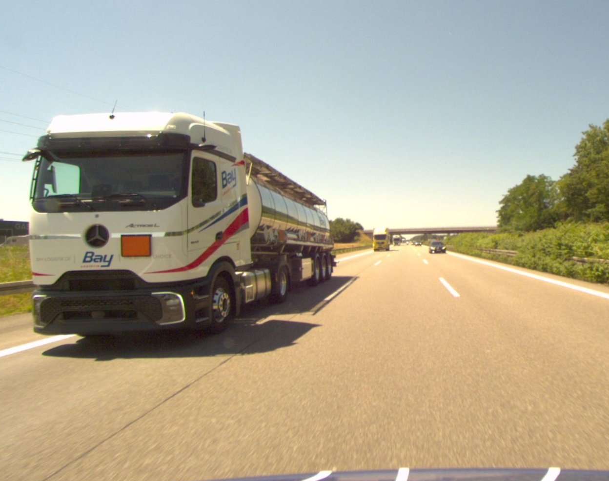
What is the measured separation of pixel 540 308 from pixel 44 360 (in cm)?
937

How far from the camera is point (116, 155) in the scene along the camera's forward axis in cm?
760

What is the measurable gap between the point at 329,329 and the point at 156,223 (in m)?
3.56

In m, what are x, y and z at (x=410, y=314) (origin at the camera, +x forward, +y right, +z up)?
(9.73, 2.43, -1.67)

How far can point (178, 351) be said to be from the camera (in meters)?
7.67

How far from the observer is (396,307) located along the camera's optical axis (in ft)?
35.2

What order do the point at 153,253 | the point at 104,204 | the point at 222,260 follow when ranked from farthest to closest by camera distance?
the point at 104,204 → the point at 222,260 → the point at 153,253

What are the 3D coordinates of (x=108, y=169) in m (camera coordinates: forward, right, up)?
(9.33, -3.48, 1.31)

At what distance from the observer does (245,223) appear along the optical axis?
9.45m

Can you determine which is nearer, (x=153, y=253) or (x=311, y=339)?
(x=153, y=253)

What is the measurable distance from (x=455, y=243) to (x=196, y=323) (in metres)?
51.7

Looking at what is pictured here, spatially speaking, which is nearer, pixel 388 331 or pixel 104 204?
pixel 388 331

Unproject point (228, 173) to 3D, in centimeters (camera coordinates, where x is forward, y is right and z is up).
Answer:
(877, -129, 122)

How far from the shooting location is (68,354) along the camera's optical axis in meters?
8.18

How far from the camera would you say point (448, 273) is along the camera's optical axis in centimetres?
2014

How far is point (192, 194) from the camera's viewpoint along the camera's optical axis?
7.48m

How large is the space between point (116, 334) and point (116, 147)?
9.21 feet

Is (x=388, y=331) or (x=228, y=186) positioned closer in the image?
(x=388, y=331)

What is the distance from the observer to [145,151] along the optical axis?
24.5 ft

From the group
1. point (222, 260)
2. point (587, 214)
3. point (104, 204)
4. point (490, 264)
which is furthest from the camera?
point (587, 214)

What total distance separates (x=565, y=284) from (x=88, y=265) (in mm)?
13058

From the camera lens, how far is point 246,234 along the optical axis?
9461 mm

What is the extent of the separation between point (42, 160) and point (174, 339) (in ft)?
11.0
